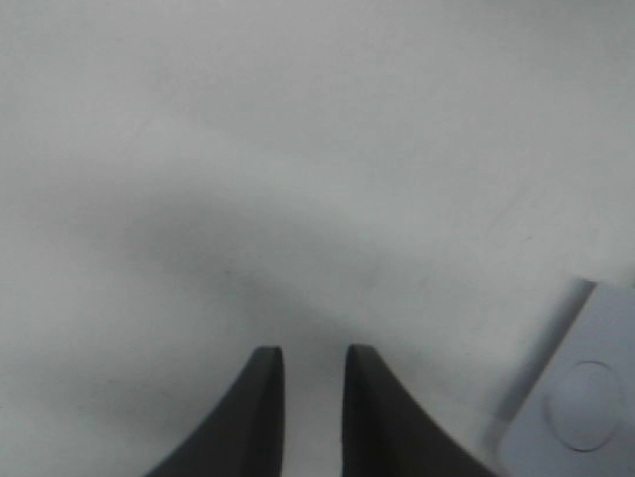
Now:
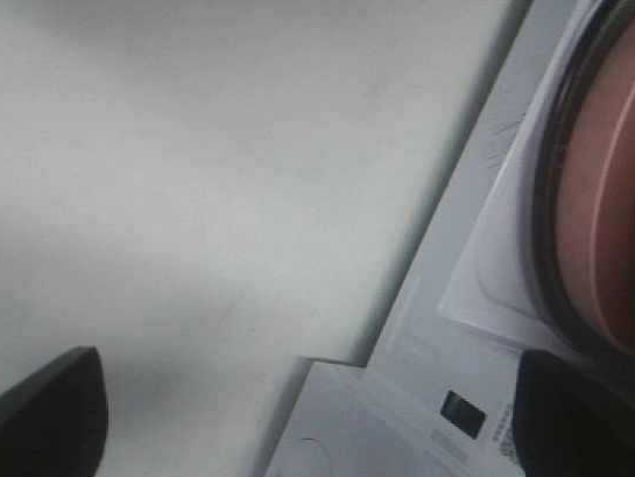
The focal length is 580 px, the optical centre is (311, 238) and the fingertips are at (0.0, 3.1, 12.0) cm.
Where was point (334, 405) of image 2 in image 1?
[630, 328]
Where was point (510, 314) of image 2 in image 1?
out of view
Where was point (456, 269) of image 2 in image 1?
out of view
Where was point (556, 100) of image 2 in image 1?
out of view
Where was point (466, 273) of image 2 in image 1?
out of view
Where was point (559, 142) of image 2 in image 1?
out of view
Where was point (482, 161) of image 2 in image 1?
out of view
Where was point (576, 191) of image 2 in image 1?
out of view
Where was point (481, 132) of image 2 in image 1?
out of view
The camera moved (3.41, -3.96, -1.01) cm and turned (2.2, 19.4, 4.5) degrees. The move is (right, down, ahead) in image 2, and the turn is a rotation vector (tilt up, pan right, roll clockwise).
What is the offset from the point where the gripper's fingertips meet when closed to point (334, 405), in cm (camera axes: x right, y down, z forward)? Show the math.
Match in image 1: (630, 328)
Lens distortion: small
Corrected for the turn = (630, 328) rotated by (-2.2, -19.4, -4.5) degrees = (414, 324)
Shift in y = 324 - 405 = -81 px
Pixels from centre = 324 - 238 = 86 px
Depth = (focal length * move down - pixels from centre * move ahead) / shift = (580 * (-3.96) - 86 * (-1.01)) / (-81) = (-2296.8 - (-86.86)) / (-81) = -2209.94 / (-81) = 27.3 cm
Right of the camera = (x - centre x) * depth / focal length = (334 - 311) * 27.3 / 580 = 1.1 cm
Down from the camera = (y - centre y) * depth / focal length = (405 - 238) * 27.3 / 580 = 7.9 cm
Offset = (right, down, depth) - fingertips = (1.1, 7.9, 27.3) - (0.0, 3.1, 12.0) = (1.1, 4.8, 15.3) cm
Between the fingers? no
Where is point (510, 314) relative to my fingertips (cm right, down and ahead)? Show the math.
Match in image 1: out of view, so can't triangulate
Estimated depth ~ 30.9 cm
Right of the camera = (x - centre x) * depth / focal length = (510 - 311) * 30.9 / 580 = 10.6 cm
Down from the camera = (y - centre y) * depth / focal length = (314 - 238) * 30.9 / 580 = 4.0 cm
Offset = (right, down, depth) - fingertips = (10.6, 4.0, 30.9) - (0.0, 3.1, 12.0) = (10.6, 0.9, 18.9) cm
Between the fingers? no
